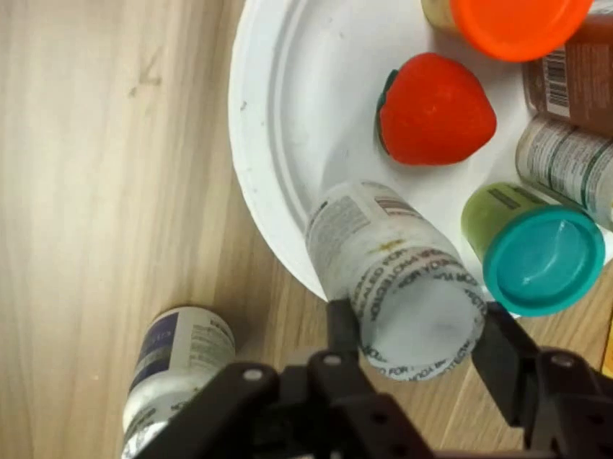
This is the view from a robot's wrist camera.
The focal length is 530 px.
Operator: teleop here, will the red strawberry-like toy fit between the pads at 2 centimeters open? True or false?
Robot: false
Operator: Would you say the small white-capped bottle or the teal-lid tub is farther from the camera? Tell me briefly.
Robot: The teal-lid tub, I'd say.
